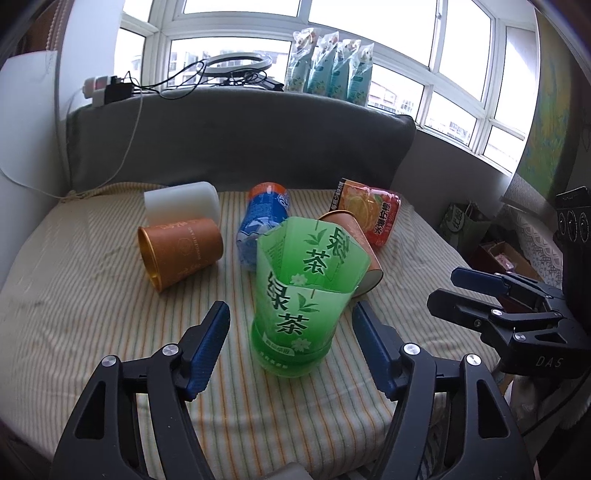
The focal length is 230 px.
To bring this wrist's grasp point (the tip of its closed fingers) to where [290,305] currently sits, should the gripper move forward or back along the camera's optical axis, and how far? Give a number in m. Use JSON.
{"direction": "back", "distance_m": 0.020}

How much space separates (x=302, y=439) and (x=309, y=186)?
1.568ft

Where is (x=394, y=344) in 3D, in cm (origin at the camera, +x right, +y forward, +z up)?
(4.2, 7.9, -4.0)

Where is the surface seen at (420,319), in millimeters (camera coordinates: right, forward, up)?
(154, 230, -88)

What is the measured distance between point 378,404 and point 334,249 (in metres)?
0.145

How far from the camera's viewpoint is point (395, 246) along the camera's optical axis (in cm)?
33.9

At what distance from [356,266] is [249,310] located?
5.29 inches

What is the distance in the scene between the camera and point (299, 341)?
128 millimetres

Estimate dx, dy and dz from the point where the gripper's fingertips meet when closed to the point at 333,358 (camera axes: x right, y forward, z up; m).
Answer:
(0.039, 0.057, -0.069)

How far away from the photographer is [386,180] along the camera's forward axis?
0.538 m

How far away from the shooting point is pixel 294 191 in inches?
17.59

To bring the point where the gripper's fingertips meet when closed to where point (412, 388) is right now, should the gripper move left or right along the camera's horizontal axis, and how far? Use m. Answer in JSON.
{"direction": "right", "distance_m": 0.038}

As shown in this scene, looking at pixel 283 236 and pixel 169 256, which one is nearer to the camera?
pixel 283 236

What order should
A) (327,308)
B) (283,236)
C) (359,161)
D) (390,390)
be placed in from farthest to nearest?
(359,161) → (283,236) → (327,308) → (390,390)

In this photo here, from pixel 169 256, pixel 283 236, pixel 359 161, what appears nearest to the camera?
pixel 283 236

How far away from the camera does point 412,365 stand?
0.066 metres

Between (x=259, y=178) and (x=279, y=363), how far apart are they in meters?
0.402

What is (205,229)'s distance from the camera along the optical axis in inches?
9.09

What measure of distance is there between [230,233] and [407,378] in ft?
0.958

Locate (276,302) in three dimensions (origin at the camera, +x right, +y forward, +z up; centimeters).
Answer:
(-0.8, 11.3, -2.9)

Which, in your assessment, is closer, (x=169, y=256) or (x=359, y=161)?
(x=169, y=256)

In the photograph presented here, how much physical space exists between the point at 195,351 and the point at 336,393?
14.2 cm

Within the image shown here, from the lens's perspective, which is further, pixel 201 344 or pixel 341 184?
pixel 341 184

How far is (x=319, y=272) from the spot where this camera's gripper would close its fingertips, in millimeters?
32

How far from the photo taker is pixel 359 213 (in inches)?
11.92

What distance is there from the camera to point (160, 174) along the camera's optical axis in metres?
0.400

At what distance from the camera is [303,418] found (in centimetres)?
14.1
